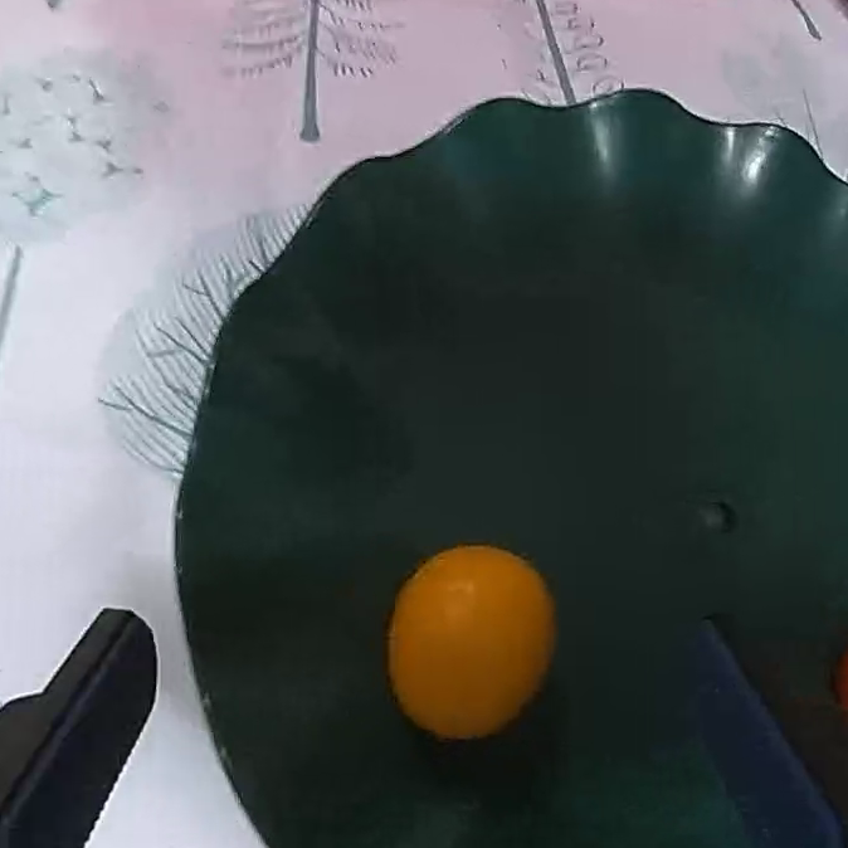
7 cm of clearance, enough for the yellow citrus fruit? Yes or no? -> yes
